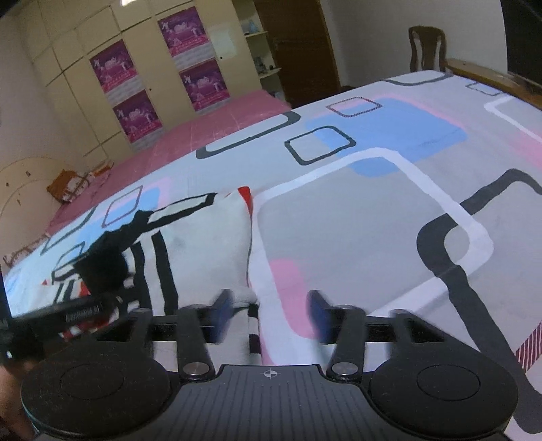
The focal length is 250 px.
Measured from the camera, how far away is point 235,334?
203 mm

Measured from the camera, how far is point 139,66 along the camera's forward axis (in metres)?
1.774

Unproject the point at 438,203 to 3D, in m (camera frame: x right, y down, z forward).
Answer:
(0.189, -0.035, 0.240)

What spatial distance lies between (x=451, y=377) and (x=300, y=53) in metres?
3.414

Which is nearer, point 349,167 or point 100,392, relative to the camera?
point 100,392

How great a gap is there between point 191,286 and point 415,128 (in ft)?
1.400

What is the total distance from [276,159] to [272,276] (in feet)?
0.771

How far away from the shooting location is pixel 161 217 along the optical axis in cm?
37.8

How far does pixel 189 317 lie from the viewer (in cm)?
8.5

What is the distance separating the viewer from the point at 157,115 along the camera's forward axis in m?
2.147

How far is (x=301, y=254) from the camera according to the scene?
253 mm

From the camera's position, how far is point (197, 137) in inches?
55.15

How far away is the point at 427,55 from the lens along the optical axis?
143.1 centimetres

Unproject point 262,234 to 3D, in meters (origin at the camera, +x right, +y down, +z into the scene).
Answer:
(-0.010, 0.000, 0.289)

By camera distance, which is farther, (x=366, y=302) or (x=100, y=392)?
(x=366, y=302)

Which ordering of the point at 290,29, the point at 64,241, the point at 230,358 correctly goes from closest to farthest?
the point at 230,358, the point at 64,241, the point at 290,29

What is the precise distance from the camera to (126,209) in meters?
0.463

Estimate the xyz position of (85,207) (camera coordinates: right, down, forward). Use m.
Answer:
(-1.293, -0.186, 1.404)

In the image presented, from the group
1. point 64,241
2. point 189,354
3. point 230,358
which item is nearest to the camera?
point 189,354

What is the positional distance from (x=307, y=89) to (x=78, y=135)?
2787mm

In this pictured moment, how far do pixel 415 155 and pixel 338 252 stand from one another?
8.23 inches

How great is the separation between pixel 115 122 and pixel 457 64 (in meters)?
3.056

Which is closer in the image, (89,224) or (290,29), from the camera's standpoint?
(89,224)
